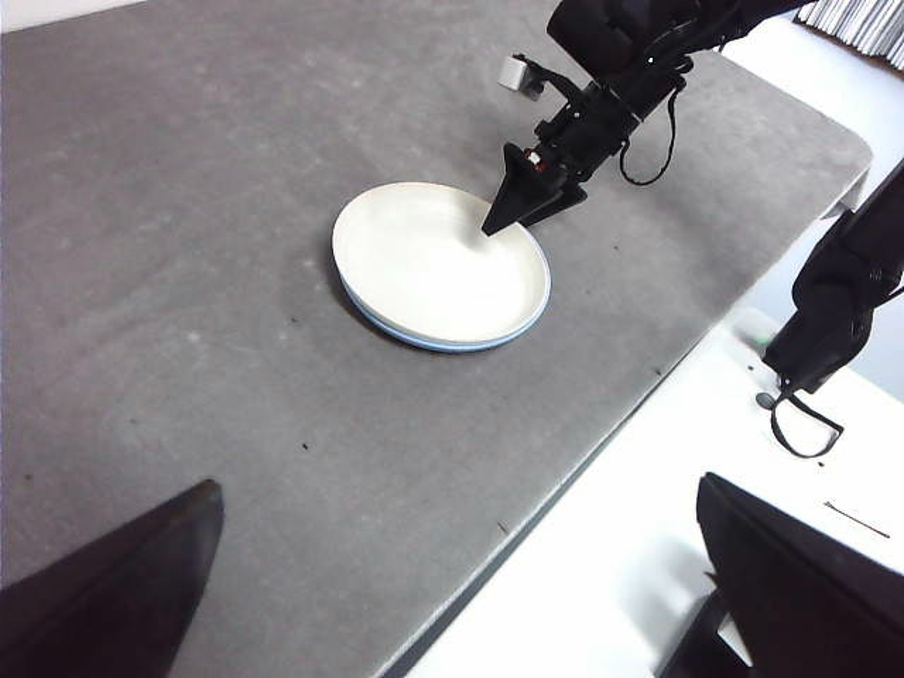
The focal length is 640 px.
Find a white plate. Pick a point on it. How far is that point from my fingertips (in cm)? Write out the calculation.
Where the fingertips would meet: at (468, 493), depth ≈ 12.3 cm
White plate: at (444, 286), depth ≈ 59.1 cm
Ahead = object depth - fingertip depth = 59.1 - 12.3 = 46.8 cm
Right of the fingertips ≈ -1.8 cm
Down from the fingertips ≈ -7.9 cm
Total distance = √(ahead² + right² + down²) = √(46.8² + (-1.8)² + (-7.9)²) = 47.5 cm
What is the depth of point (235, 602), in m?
0.41
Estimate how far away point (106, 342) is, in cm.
50.5
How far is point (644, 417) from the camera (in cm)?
55.6
